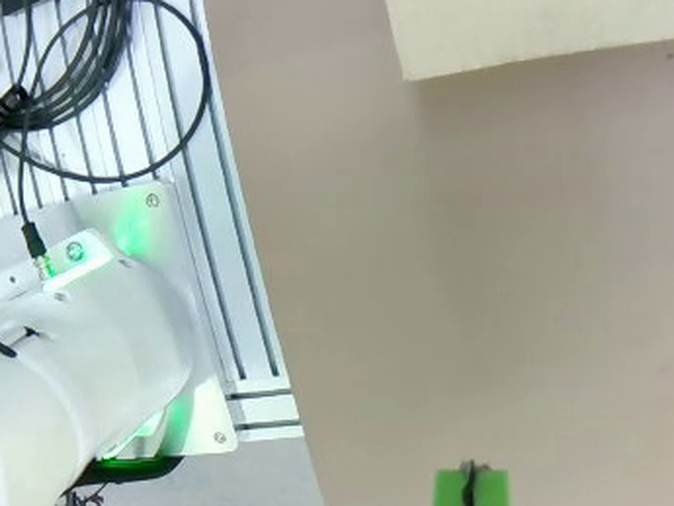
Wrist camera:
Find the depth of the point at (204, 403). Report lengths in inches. 23.0 in
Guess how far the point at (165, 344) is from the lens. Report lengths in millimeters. 535 mm
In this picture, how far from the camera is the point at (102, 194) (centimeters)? 55.8 cm
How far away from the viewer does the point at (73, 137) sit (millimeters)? 554 mm
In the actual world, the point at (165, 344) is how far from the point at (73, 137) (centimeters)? 19.0 cm
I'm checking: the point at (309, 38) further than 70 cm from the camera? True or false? false
